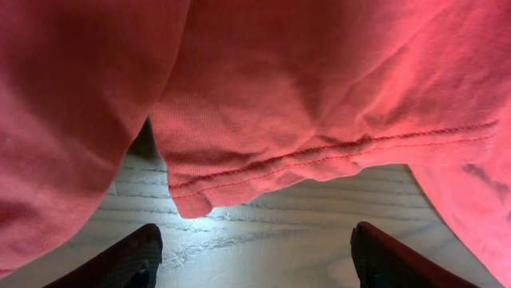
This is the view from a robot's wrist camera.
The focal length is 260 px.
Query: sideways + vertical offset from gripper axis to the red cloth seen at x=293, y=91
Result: 1.6 cm right, 4.3 cm up
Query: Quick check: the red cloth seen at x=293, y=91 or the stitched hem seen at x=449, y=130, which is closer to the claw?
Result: red cloth
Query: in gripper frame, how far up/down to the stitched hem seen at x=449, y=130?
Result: 2.4 cm up
